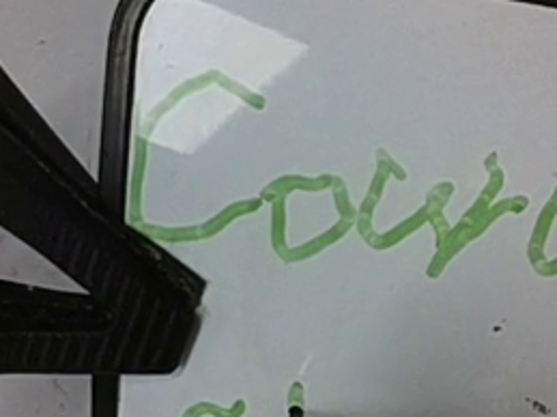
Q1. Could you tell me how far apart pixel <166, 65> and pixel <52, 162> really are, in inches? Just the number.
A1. 1.2

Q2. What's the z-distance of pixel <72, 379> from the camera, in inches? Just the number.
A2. 11.4

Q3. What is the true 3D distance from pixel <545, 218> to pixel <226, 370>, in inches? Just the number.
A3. 2.7

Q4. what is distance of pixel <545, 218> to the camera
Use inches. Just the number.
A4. 5.1

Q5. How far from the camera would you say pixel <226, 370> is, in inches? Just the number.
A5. 5.7

